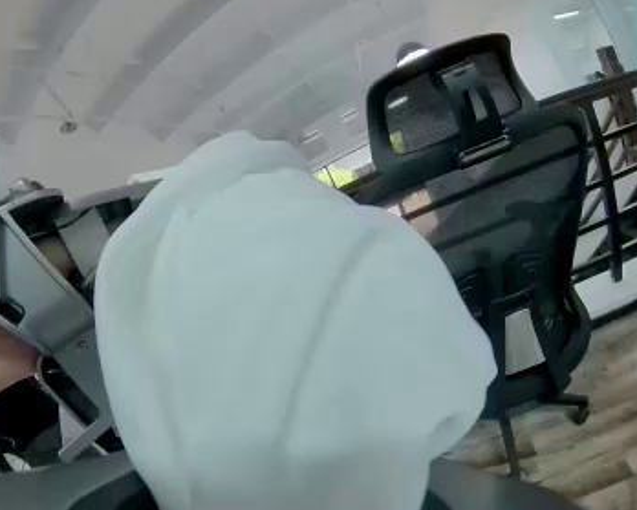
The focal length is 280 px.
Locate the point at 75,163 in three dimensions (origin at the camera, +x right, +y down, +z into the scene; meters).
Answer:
(-3.200, -1.395, 2.878)

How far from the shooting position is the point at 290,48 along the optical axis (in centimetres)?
418.2

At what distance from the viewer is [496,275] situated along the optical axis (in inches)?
24.88

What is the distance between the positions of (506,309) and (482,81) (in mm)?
445

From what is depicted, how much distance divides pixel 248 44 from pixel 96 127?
2.57m

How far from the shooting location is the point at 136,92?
3.21 meters

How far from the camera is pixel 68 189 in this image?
272.1cm

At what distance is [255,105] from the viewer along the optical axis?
525.1cm

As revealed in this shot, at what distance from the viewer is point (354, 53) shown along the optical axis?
502.8 centimetres

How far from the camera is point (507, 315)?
0.56 meters

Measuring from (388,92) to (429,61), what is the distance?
0.09 meters

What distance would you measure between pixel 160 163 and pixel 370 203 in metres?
4.94

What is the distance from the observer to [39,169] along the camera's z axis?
2.38 metres

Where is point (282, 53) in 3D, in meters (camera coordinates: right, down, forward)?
(-0.479, -3.417, 4.247)

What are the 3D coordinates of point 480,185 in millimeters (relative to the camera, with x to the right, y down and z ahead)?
(312, -138, 513)

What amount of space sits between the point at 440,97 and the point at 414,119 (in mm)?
59

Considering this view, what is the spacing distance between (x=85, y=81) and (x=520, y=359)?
14.369ft

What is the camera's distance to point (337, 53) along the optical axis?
4824 mm
